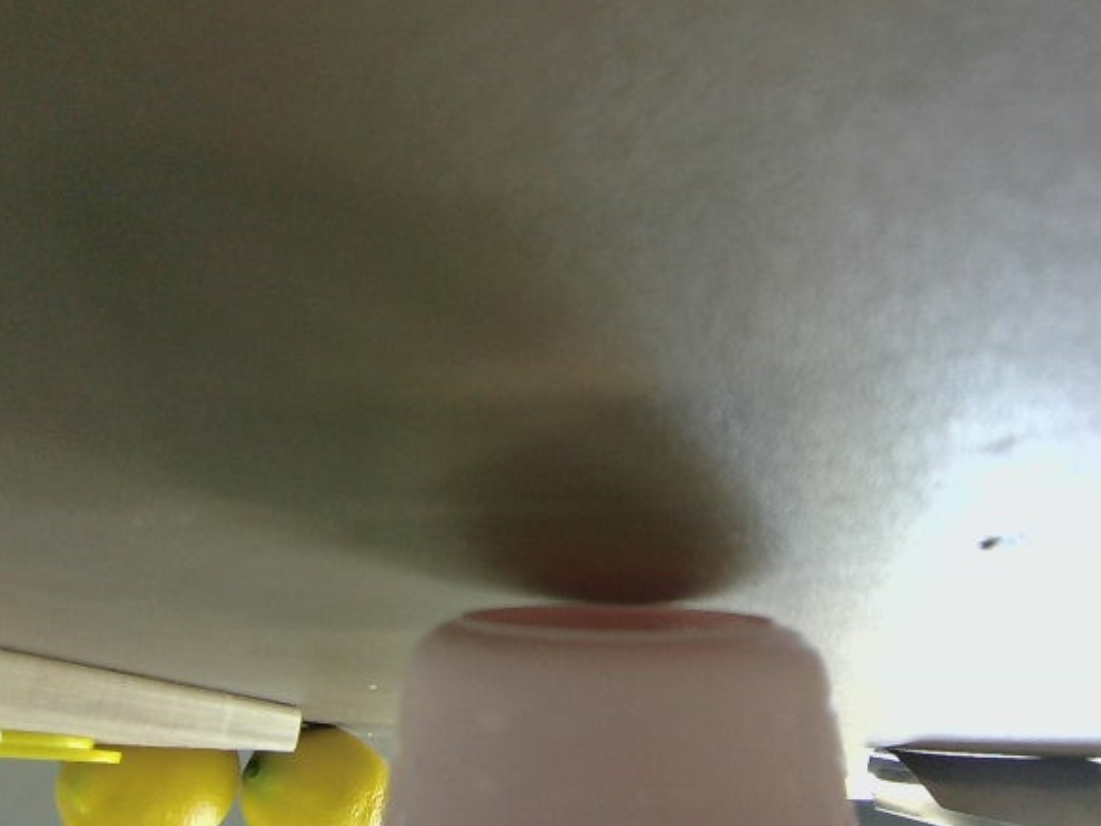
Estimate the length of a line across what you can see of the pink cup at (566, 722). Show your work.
True span ~ 5.4 cm
Opposite edges: (401, 722), (834, 722)
Apparent span = 834 - 401 = 433 px
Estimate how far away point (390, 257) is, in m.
0.06
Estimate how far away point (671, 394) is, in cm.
7.2
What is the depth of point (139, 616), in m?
0.18
